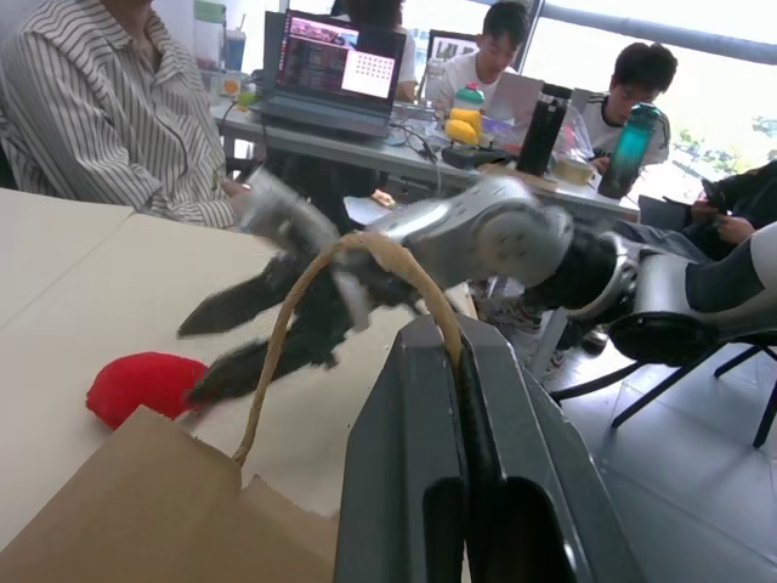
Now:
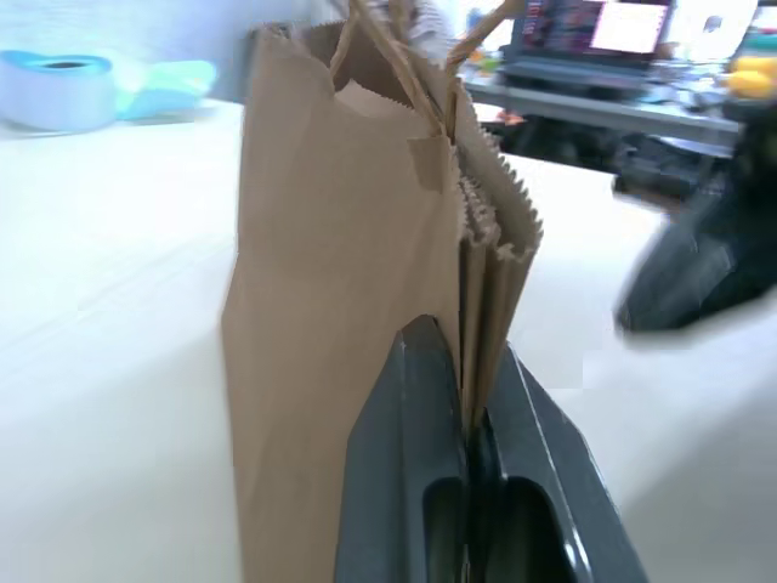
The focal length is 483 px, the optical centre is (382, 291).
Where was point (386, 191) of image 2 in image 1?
out of view
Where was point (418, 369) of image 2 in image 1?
on the gripper
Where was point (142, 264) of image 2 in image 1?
out of view
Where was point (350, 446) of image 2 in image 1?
on the gripper
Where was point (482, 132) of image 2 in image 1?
moved
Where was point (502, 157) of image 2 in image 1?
moved
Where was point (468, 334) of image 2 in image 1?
moved
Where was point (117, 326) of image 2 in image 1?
out of view
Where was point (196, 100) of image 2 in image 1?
out of view
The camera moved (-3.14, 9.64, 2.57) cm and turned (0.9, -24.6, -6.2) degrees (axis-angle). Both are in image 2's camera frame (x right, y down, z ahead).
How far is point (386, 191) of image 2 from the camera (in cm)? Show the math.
Match in image 1: out of view, so can't triangulate
Estimated depth: about 10.9 cm
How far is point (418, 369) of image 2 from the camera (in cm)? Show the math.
Match in image 1: it moves with the camera, so can't triangulate
Estimated depth: about 7.0 cm
